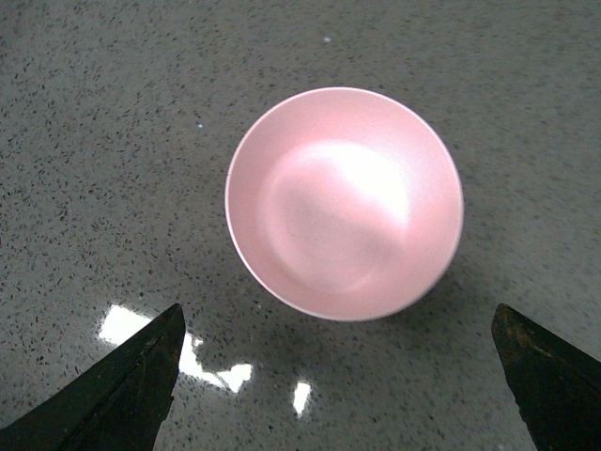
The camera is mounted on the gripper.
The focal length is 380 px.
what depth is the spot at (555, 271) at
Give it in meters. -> about 0.235m
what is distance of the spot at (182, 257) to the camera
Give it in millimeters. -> about 218mm
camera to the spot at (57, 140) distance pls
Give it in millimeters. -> about 224mm
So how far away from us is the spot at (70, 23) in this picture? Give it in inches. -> about 9.4in
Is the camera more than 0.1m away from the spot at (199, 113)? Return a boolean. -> true
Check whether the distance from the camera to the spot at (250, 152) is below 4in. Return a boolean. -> false
